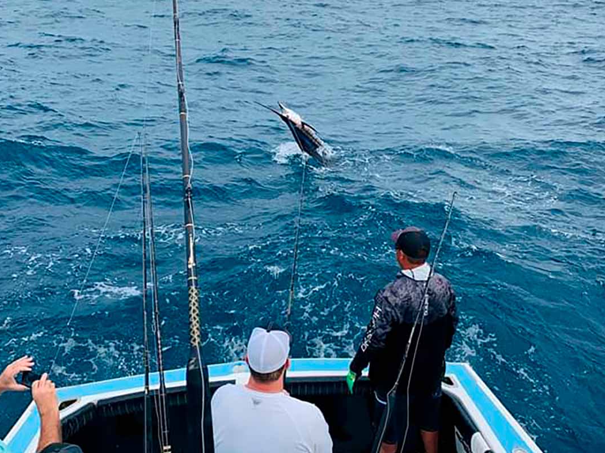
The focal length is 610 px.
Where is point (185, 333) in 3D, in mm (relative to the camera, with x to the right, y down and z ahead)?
(-1465, 1334, 7599)

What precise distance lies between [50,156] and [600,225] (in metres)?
10.9

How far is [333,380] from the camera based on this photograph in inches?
187

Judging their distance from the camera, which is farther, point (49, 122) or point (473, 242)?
point (49, 122)

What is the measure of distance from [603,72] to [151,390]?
20.9 m

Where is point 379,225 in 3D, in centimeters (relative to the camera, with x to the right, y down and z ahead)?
(130, -1, 1037)

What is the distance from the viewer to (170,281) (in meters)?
8.58

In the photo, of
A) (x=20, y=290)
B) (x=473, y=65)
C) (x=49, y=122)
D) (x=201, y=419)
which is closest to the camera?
(x=201, y=419)

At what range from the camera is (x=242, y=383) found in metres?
4.59

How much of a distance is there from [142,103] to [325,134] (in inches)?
231

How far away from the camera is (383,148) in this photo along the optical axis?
14300 mm

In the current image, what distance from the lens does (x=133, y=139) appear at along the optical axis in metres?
14.4

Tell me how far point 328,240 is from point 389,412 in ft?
19.2

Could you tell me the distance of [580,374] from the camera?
711cm

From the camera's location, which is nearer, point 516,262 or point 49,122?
point 516,262

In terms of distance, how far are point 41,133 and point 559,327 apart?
466 inches

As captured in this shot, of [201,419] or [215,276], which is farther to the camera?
[215,276]

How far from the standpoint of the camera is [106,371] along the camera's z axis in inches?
272

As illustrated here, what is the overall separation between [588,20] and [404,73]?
13595 millimetres

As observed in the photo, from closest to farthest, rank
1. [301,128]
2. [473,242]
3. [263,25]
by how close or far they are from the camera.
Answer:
[473,242]
[301,128]
[263,25]

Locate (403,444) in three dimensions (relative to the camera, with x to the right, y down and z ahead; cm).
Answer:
(74, 160, 445)

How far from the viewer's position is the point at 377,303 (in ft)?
12.7

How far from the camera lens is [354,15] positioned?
107 ft
